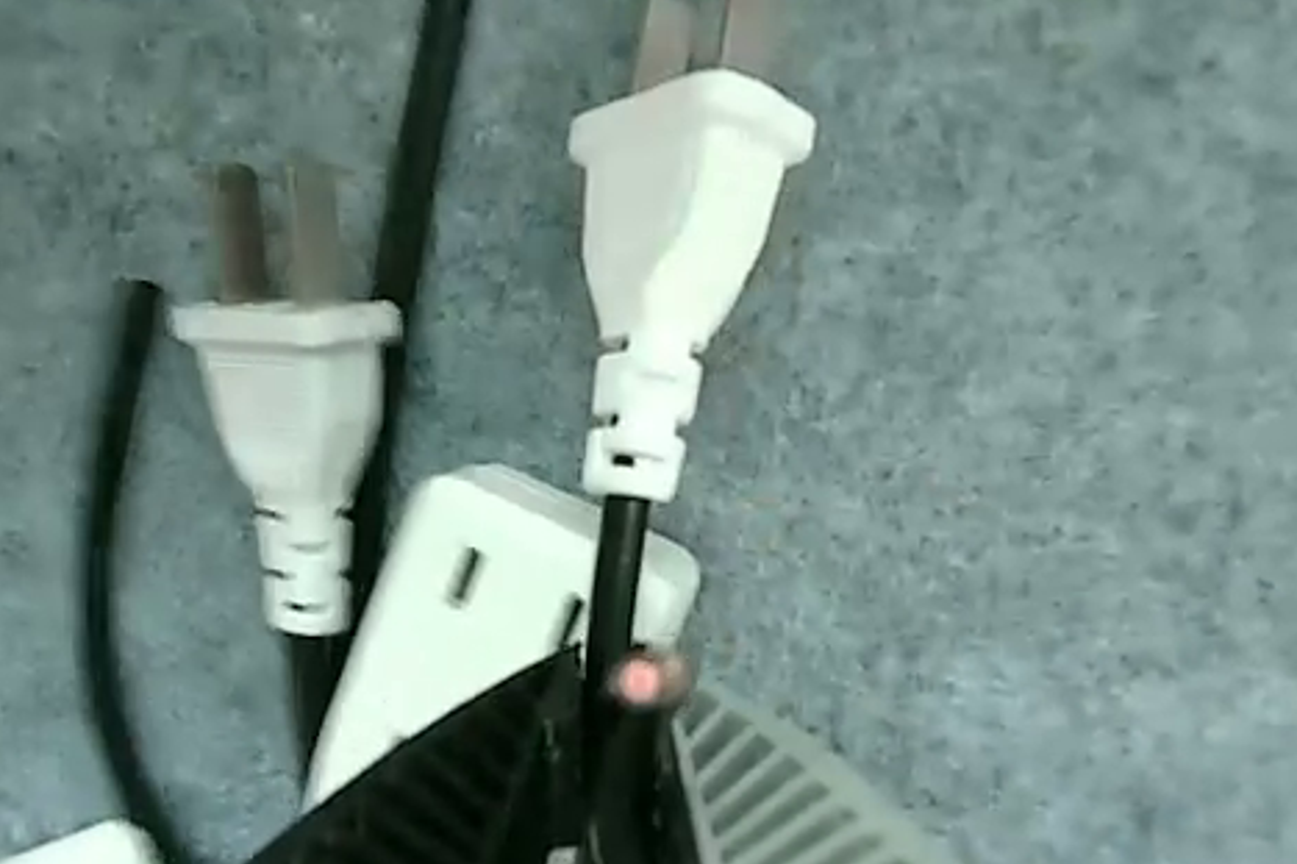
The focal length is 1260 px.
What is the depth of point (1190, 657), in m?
0.13
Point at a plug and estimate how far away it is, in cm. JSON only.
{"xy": [687, 156], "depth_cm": 12.0}
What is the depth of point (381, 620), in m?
0.14
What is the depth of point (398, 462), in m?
0.15
